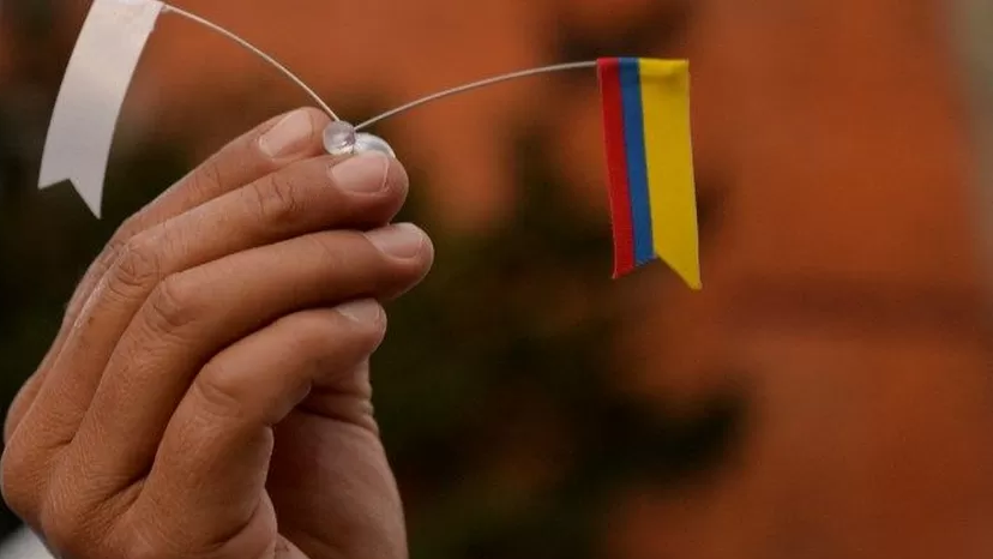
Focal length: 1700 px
(1) What's the small colombian flag at x=650, y=163's width?
(A) 1.6cm
(B) 6.6cm
(C) 3.3cm
Solution: (A)
(2) How long is the small colombian flag at x=650, y=163 in actual size?
(A) 4.6cm
(B) 2.6cm
(C) 1.5cm
Solution: (A)
(3) how far away is the small colombian flag at x=650, y=163 from the camera in this shot
(A) 33.3cm
(B) 54.9cm
(C) 12.3cm
(D) 20.2cm
Solution: (A)
